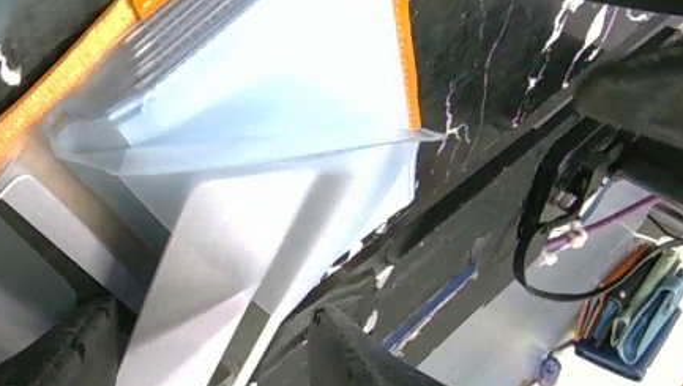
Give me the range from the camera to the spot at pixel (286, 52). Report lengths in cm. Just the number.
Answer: 12.7
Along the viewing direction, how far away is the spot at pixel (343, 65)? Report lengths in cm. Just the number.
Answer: 14.0
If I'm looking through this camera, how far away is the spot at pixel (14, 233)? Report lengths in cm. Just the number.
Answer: 11.4
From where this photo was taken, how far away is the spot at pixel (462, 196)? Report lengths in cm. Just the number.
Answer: 30.2
